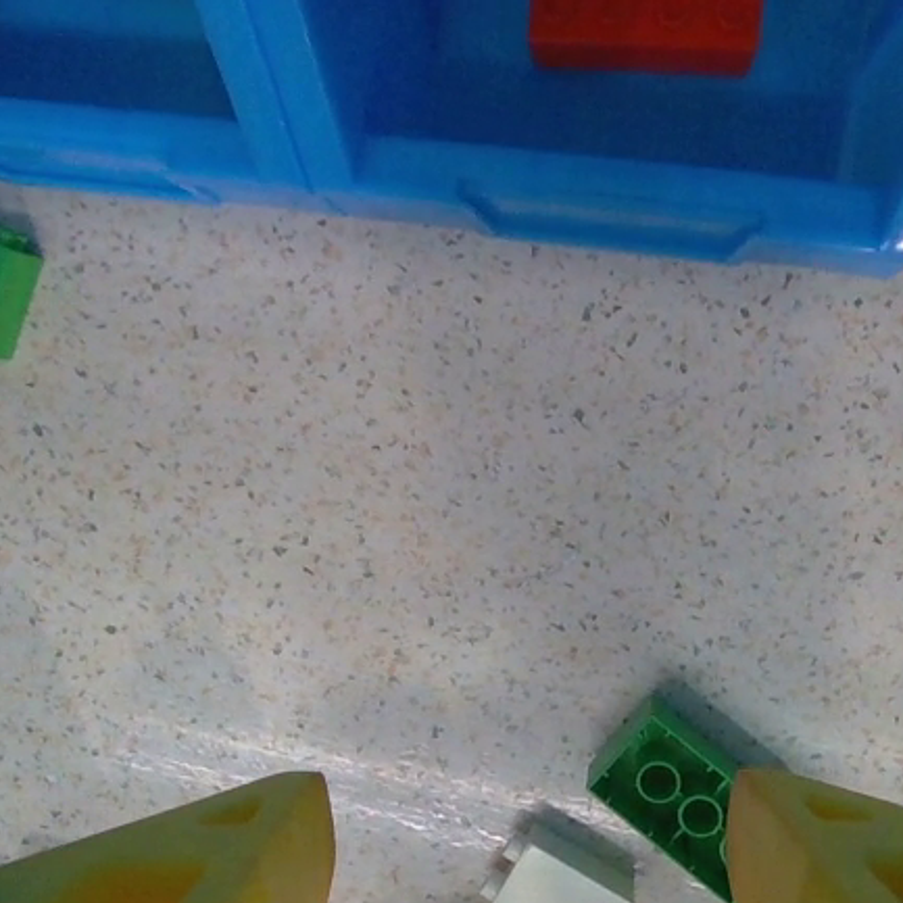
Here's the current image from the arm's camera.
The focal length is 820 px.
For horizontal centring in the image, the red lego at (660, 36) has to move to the left.
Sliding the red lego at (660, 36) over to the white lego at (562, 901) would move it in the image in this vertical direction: down.
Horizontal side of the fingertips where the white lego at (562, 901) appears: right
